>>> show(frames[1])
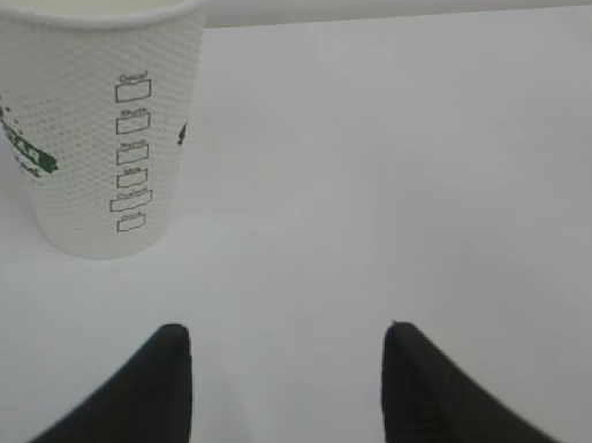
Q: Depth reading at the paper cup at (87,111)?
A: About 17.8 cm from the camera.
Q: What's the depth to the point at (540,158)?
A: I'd estimate 35.3 cm.
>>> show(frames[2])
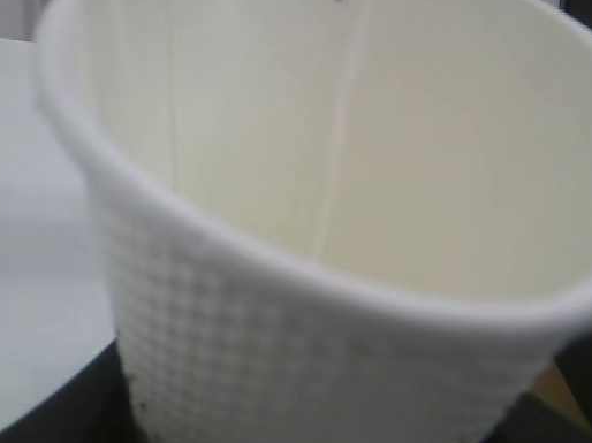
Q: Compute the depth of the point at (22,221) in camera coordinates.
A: I'd say 29.1 cm.
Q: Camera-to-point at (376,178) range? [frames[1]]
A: Looks like 31.2 cm.
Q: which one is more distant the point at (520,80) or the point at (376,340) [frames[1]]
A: The point at (520,80) is more distant.
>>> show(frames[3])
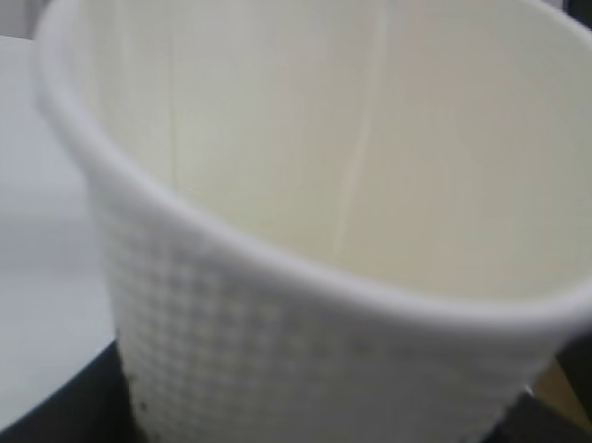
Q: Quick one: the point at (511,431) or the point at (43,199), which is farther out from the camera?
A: That's the point at (43,199).
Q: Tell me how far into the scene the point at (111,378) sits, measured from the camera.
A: It's 7.8 cm away.
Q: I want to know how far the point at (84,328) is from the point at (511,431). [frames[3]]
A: Somewhere around 21.1 cm.
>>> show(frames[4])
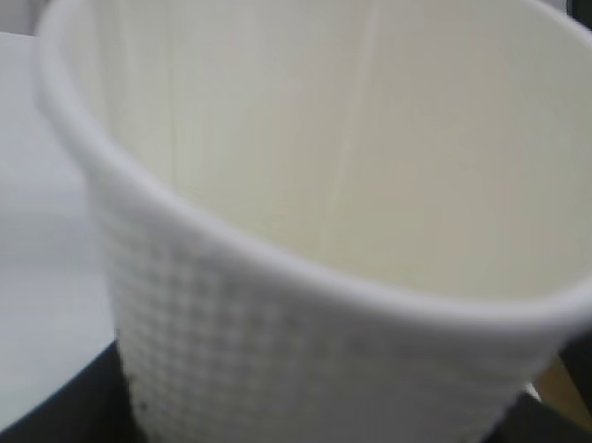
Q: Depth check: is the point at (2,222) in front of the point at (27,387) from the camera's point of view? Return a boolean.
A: false
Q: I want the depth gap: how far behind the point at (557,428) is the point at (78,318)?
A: by 17.5 cm
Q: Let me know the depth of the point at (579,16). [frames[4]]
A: 26.3 cm from the camera.
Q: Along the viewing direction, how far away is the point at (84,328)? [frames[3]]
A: That's 24.4 cm.
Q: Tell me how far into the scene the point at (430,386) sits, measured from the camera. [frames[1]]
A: 9.2 cm from the camera.
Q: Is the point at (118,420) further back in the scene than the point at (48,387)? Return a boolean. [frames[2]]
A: false
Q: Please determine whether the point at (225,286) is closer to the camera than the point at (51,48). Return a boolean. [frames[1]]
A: false
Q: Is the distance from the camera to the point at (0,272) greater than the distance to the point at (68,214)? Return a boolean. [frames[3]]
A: false
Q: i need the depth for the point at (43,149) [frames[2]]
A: 34.8 cm from the camera.
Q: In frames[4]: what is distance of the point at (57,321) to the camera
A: About 24.3 cm from the camera.
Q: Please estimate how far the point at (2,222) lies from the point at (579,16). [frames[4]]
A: Close to 29.2 cm.
